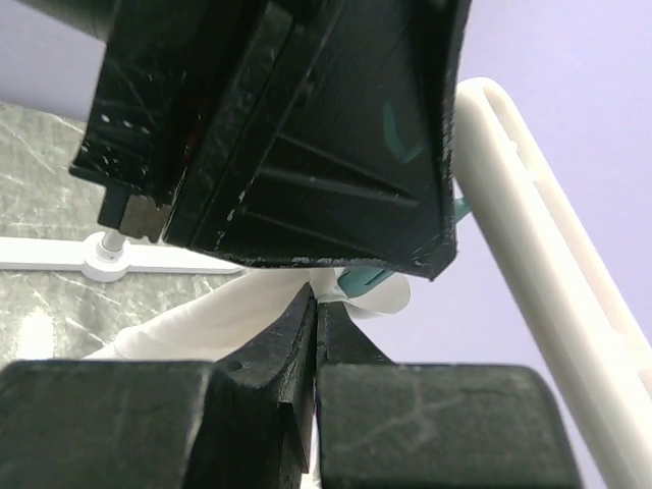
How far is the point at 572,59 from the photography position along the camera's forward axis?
0.394 m

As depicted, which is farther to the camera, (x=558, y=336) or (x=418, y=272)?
(x=418, y=272)

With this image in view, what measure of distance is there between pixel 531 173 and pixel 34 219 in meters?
0.555

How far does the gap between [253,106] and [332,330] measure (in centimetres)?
5.5

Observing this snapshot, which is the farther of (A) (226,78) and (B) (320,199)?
(B) (320,199)

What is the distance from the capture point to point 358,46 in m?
0.073

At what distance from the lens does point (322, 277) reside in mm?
141

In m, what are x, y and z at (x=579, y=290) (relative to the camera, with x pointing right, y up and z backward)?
(0.057, -0.011, -0.092)

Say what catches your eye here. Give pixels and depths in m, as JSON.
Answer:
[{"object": "teal peg", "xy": [362, 277], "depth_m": 0.144}]

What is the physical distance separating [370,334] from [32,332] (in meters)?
0.399

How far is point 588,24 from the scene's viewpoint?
1.261 feet

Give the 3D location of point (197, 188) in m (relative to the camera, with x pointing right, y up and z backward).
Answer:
(-0.025, 0.010, -0.072)

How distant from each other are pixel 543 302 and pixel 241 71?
0.084 metres

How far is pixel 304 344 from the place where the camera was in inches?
3.55

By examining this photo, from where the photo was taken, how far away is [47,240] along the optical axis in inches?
17.84

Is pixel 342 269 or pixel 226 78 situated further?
pixel 342 269

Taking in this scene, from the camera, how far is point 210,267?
56.9cm

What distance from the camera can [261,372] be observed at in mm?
71
